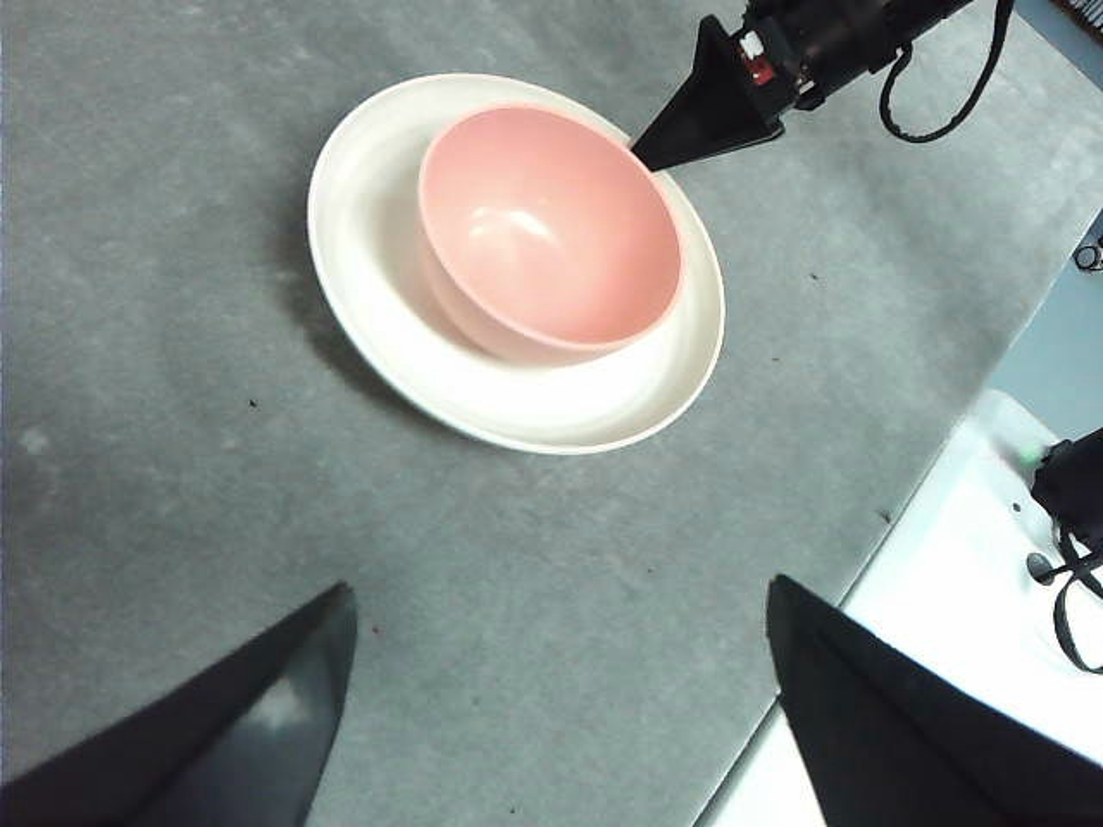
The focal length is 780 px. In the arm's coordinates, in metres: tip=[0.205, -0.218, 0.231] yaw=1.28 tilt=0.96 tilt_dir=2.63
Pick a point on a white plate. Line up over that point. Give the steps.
White plate: at (607, 404)
Where the gripper would land: (402, 783)
Gap right in the image: about 0.082 m
Gap up in the image: about 0.175 m
Image right, in the arm's axes = (cos(yaw), sin(yaw)) = (cos(1.28), sin(1.28)) = (0.287, 0.958)
Image up, in the arm's axes = (-sin(yaw), cos(yaw)) = (-0.958, 0.287)
Move = gap right * image right + gap up * image up = 0.082 * (0.287, 0.958) + 0.175 * (-0.958, 0.287) = (-0.144, 0.129) m
New position = tip + move = (0.205, -0.218) + (-0.144, 0.129) = (0.061, -0.089) m
Distance to move = sqrt((-0.144)^2 + 0.129^2) = 0.193 m
Already lined up (within 0.02 m)? 0.193 >= 0.02, so no
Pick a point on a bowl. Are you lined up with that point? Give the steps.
Bowl: at (554, 245)
Where the gripper would land: (402, 783)
Gap right in the image: about 0.051 m
Gap up in the image: about 0.269 m
Image right, in the arm's axes = (cos(yaw), sin(yaw)) = (cos(1.28), sin(1.28)) = (0.287, 0.958)
Image up, in the arm's axes = (-sin(yaw), cos(yaw)) = (-0.958, 0.287)
Move = gap right * image right + gap up * image up = 0.051 * (0.287, 0.958) + 0.269 * (-0.958, 0.287) = (-0.243, 0.126) m
New position = tip + move = (0.205, -0.218) + (-0.243, 0.126) = (-0.038, -0.092) m
Distance to move = sqrt((-0.243)^2 + 0.126^2) = 0.274 m
Lined up (within 0.02 m)? 0.274 >= 0.02, so no
